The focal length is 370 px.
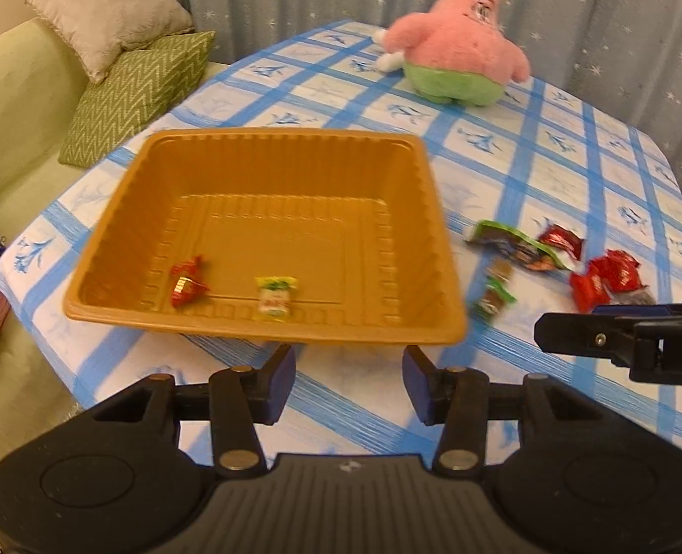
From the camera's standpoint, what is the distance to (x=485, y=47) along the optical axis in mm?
410

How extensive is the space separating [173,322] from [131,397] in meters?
0.142

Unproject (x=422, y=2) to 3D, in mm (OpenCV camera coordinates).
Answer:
(184, -626, 672)

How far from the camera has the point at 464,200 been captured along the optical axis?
391 millimetres

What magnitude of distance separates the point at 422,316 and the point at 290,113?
347mm

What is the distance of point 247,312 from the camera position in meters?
0.293

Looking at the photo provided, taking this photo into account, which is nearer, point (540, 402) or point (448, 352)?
point (540, 402)

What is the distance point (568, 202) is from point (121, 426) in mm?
489

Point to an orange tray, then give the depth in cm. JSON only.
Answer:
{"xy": [269, 155], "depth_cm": 34.2}

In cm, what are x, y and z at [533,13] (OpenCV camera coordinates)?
(39.5, -54.0, 55.2)

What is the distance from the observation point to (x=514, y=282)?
329 millimetres

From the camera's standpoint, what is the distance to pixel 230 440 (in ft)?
0.220

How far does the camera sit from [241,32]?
99.6 centimetres

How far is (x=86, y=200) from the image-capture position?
35.4 centimetres

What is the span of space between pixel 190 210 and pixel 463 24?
42.4 centimetres

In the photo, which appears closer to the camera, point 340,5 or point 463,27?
point 463,27

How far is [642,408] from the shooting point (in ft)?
0.814

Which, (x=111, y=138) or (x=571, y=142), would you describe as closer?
(x=571, y=142)
